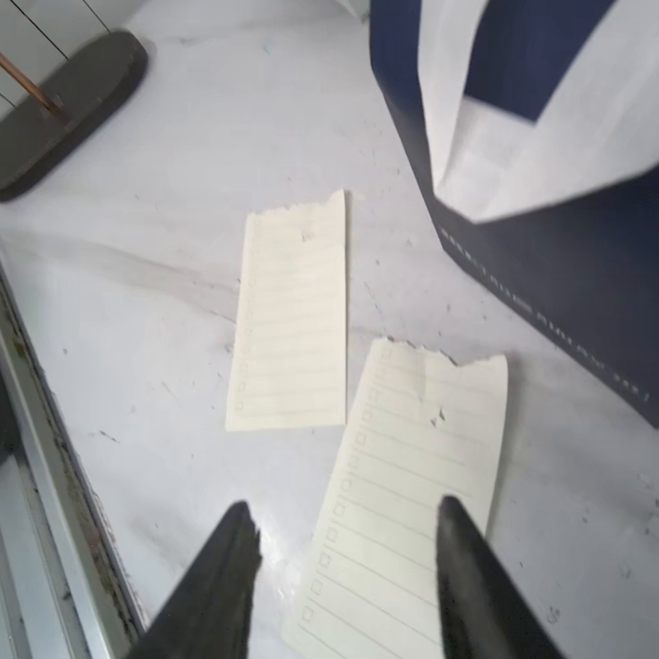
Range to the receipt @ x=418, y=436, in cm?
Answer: About 20.5 cm
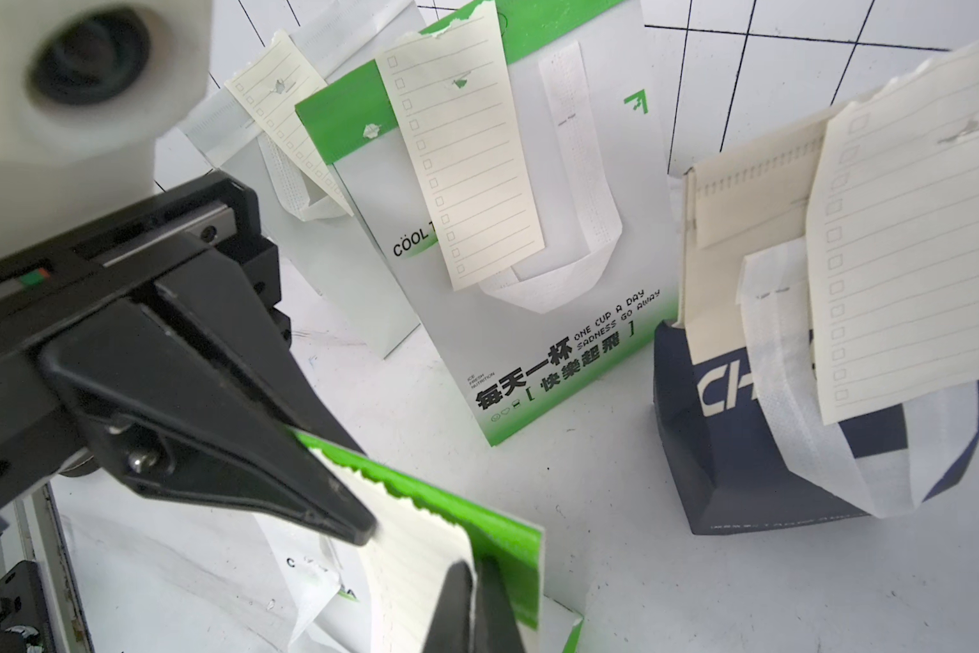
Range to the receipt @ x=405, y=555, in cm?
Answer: About 10.7 cm
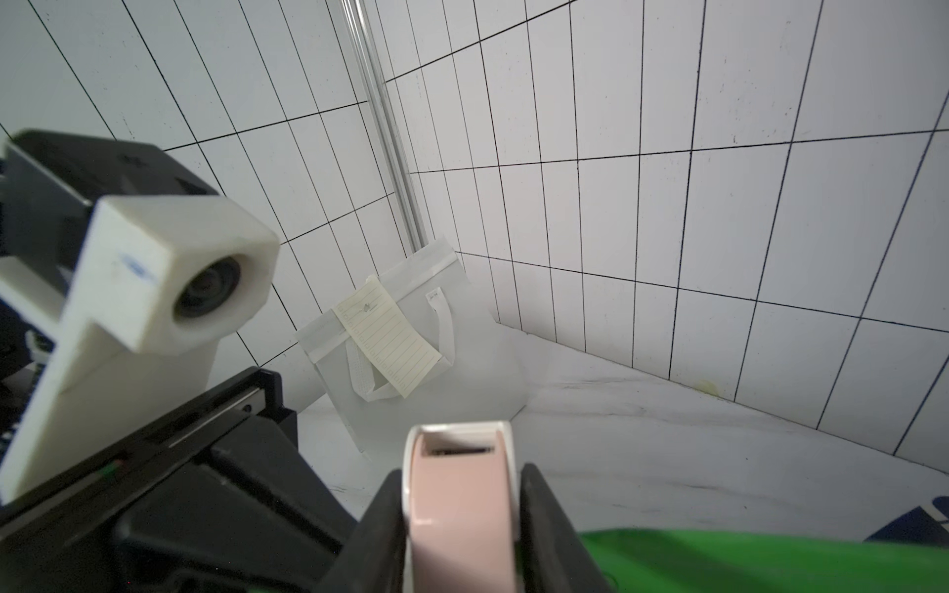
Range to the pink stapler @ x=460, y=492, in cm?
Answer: About 8.0 cm
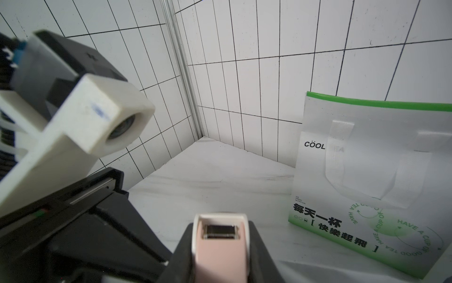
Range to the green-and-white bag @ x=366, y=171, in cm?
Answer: About 23.9 cm
